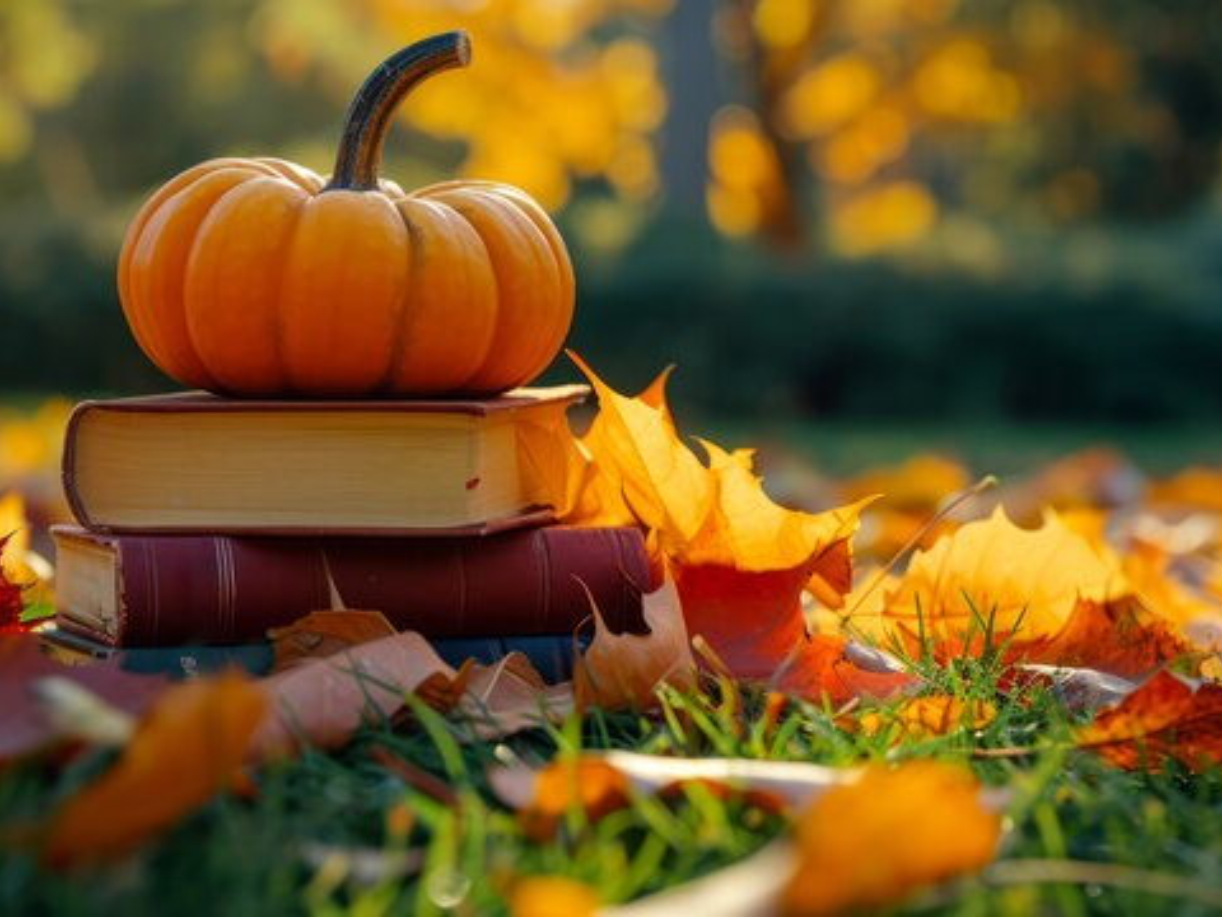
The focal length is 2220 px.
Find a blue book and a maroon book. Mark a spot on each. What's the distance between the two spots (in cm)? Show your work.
Blue book: at (260, 655), depth ≈ 77.1 cm
Maroon book: at (347, 579), depth ≈ 77.9 cm
Offset across the image ≈ 3.9 cm
Depth offset = 77.9 − 77.1 = 0.8 cm
Total distance = √(offset across the image² + depth offset²) = √(3.9² + 0.8²) = 4.0 cm
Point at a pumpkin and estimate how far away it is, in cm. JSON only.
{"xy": [347, 271], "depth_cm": 79.1}
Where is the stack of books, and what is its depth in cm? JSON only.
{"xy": [327, 528], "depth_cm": 77.1}
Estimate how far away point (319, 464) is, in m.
0.785
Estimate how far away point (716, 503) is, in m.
0.785
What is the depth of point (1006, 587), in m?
0.851
